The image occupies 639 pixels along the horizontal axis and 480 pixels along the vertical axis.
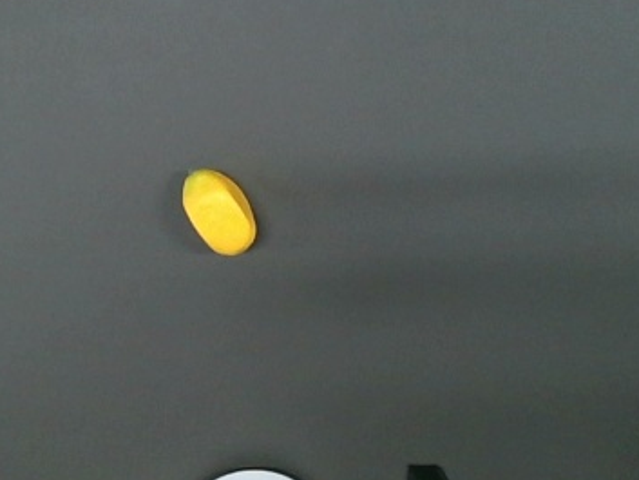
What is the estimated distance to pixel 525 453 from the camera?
718mm

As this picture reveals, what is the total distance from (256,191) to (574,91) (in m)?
0.279

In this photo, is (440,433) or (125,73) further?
(440,433)

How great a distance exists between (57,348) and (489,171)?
1.420ft

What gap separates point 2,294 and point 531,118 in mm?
500

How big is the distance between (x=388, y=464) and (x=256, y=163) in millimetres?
334

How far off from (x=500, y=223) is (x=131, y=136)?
0.333m

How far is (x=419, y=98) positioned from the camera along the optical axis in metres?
0.601

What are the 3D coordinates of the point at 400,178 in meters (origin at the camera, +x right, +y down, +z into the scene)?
(0.069, -0.054, 0.622)

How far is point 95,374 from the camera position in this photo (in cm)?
66.7

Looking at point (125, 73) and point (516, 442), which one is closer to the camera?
point (125, 73)

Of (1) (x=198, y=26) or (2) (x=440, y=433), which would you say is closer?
(1) (x=198, y=26)

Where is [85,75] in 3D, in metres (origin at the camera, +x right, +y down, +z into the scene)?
(-0.196, -0.138, 0.573)

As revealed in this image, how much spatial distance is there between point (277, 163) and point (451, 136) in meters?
0.150

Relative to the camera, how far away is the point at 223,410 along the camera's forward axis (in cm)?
68.7

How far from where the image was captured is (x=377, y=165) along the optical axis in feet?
2.026

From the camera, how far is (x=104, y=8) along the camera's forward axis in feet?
1.821

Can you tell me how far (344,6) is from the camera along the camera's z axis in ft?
1.875

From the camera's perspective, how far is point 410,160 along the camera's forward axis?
2.026 feet

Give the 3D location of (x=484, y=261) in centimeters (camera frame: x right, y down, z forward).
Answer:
(14.7, 2.0, 65.1)

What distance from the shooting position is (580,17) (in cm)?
58.8
